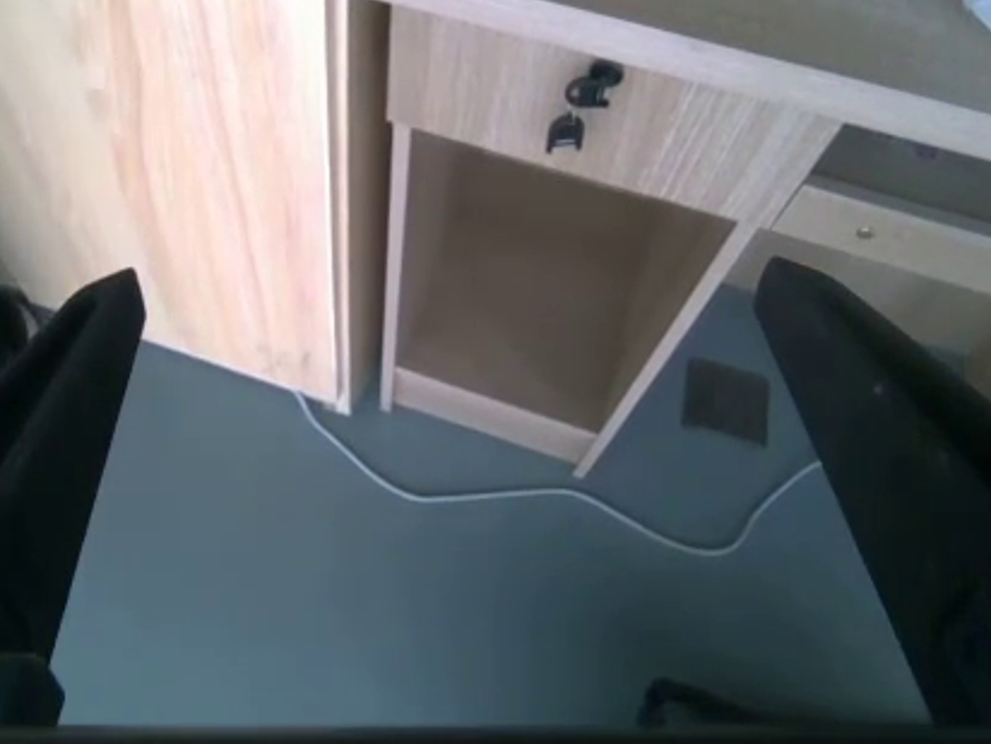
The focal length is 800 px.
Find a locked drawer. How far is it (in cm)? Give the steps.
Location: (686, 143)
Edge pixels: (390, 65), (802, 173)
Apparent size = sqrt((802 - 390)**2 + (173 - 65)**2) = 426 px
True size ~ 27.3 cm
Depth = focal length * true size / apparent size = 800 * 27.3 / 426 = 51.3 cm
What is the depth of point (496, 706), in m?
0.89
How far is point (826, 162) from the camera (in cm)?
51.2
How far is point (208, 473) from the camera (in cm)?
103.1
